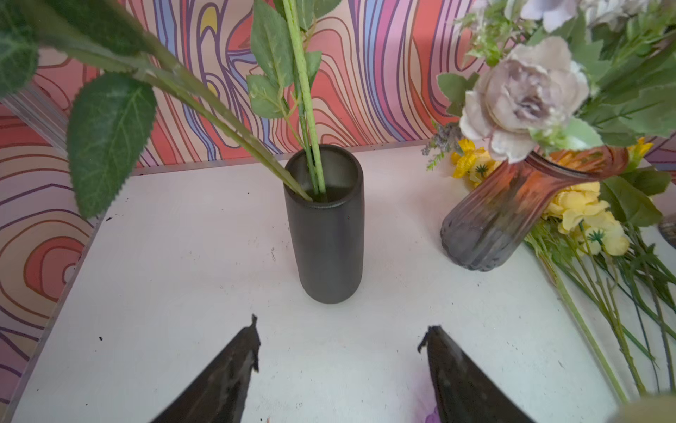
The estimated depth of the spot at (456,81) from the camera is 203 mm.
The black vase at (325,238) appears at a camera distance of 216 mm.
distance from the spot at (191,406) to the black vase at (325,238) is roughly 159 mm
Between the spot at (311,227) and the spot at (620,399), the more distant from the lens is the spot at (620,399).
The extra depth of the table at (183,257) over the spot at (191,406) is 328 mm.
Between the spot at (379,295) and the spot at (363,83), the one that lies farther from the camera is the spot at (363,83).
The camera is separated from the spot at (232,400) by 80 mm.
